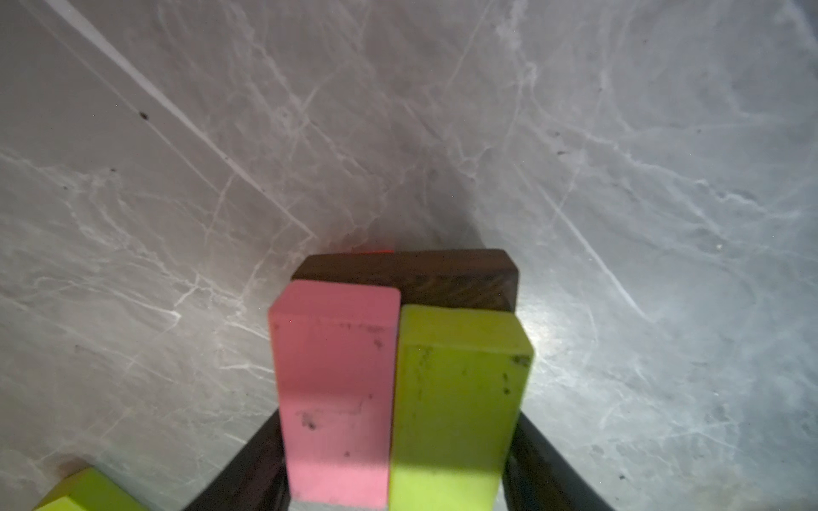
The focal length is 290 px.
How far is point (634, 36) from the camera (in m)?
0.078
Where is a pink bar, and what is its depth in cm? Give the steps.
Position in the image: (336, 389)
Edges: (277, 390), (392, 397)
Span in the image = sqrt((392 - 277)**2 + (397 - 390)**2) = 115 px
Real span ~ 2.7 cm
Distance from the camera = focal length * real span / span in the image = 290 * 2.7 / 115 = 6.8 cm
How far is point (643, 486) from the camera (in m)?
0.141
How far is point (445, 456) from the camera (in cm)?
7.3
